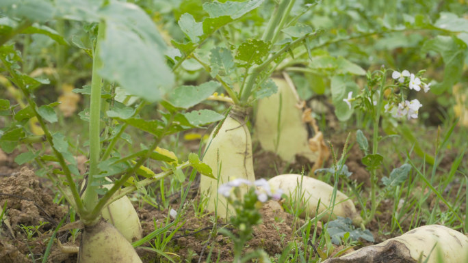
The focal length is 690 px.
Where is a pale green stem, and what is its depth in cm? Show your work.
Position in the image: (95, 123)
Opposite edges: (89, 211), (100, 22)
Span in pixels = √((100 − 89)² + (211 − 22)²) = 189 px
True span ≈ 19.6 cm
Distance = focal length × true span ÷ span in pixels = 690 × 19.6 ÷ 189 = 71.6 cm
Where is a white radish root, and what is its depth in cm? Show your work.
Position in the image: (228, 162)
Opposite edges: (217, 214), (231, 111)
Span in pixels = √((231 − 217)² + (214 − 111)²) = 104 px
True span ≈ 14.1 cm
Distance = focal length × true span ÷ span in pixels = 690 × 14.1 ÷ 104 = 93.5 cm
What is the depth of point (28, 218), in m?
0.800
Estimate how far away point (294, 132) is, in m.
1.226
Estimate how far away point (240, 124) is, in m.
0.948
